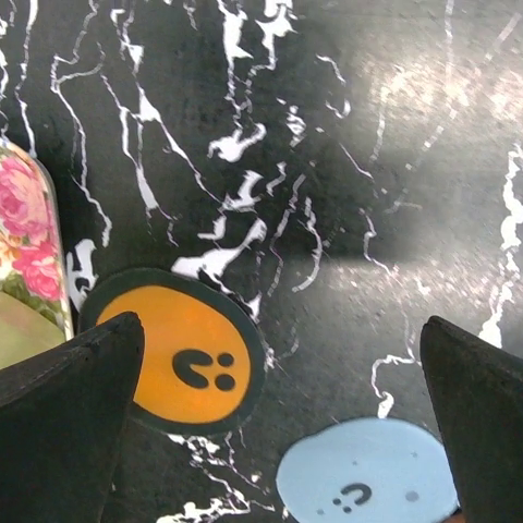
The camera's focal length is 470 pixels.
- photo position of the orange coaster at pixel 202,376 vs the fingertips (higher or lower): lower
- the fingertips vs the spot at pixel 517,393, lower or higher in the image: higher
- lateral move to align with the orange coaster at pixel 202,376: 0.037 metres to the left
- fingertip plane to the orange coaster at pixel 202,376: 0.018 metres
